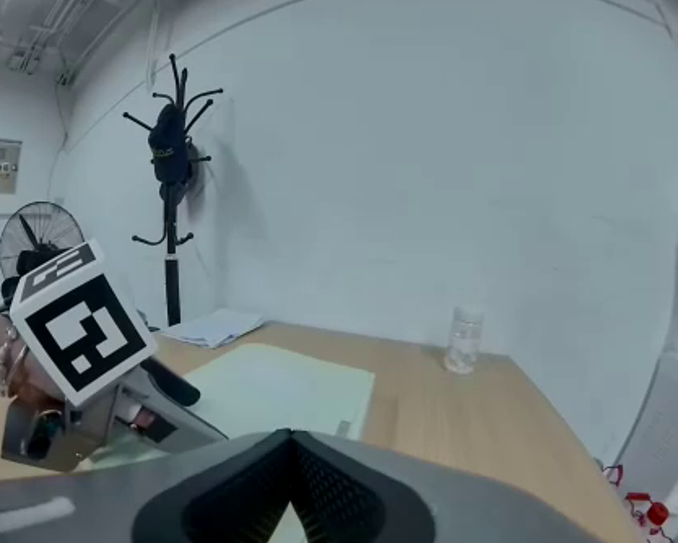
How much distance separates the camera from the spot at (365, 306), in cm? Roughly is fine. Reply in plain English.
The spot at (365, 306) has a depth from the camera of 75cm.
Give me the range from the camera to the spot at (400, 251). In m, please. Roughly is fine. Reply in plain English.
The range from the camera to the spot at (400, 251) is 0.72m.
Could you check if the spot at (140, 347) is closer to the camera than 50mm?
no
